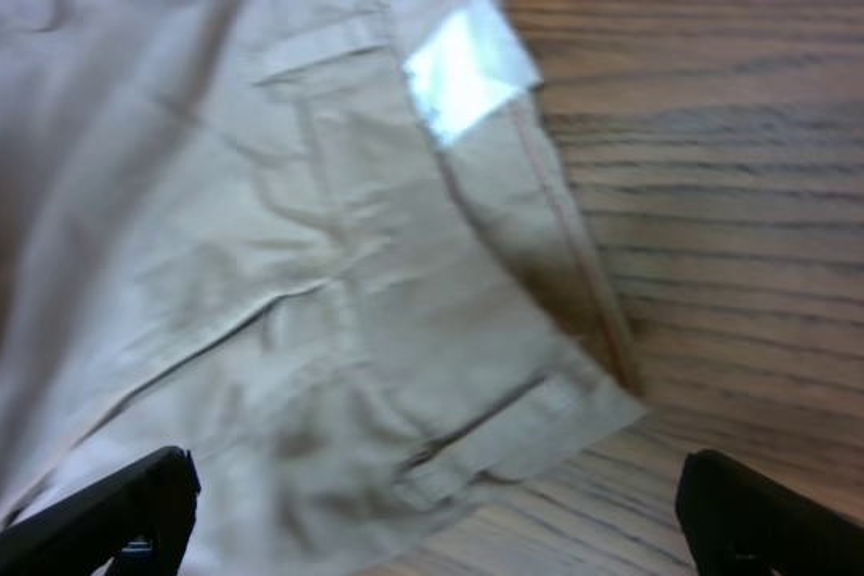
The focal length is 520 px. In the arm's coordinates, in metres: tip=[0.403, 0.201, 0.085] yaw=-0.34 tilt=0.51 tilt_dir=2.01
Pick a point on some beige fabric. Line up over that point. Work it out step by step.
Beige fabric: pixel (223, 288)
Going straight down, the gripper lands at: (533, 368)
Error right in the image ≈ -0.140 m
Error up in the image ≈ 0.023 m
Image right, in the arm's axes = (cos(yaw), sin(yaw)) = (cos(-0.34), sin(-0.34)) = (0.943, -0.333)
Image up, in the arm's axes = (-sin(yaw), cos(yaw)) = (0.333, 0.943)
Move = error right × image right + error up × image up = -0.140 × (0.943, -0.333) + 0.023 × (0.333, 0.943) = (-0.124, 0.068) m
Target = tip + move = (0.403, 0.201) + (-0.124, 0.068) = (0.279, 0.269) m
Distance to move = √((-0.124)² + 0.068²) = 0.141 m
Lined up before the move (within 0.02 m)? 0.141 ≥ 0.02, so no
